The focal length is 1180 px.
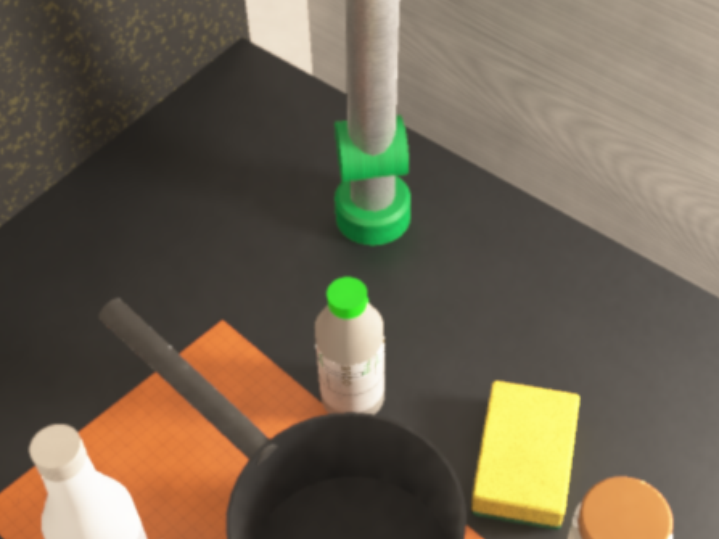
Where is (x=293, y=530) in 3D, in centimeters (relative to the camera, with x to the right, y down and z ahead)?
(-5.2, 20.4, 92.5)

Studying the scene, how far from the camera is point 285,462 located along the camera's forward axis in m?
0.904

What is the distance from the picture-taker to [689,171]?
116.8 cm

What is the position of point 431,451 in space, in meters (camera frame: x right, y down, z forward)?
(0.053, 0.134, 0.867)

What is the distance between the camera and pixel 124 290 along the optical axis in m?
1.083

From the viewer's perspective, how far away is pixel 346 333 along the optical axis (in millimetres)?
903

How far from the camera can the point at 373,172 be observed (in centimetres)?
104.0

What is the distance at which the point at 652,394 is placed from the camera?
0.999 meters

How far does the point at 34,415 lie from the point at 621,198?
2.107 feet

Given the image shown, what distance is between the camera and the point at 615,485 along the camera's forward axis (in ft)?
2.559

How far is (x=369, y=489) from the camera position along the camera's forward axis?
945 mm

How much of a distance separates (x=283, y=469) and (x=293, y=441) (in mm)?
31

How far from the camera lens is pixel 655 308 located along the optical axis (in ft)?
3.464

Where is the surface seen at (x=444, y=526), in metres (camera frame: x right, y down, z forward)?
(0.066, 0.201, 0.915)
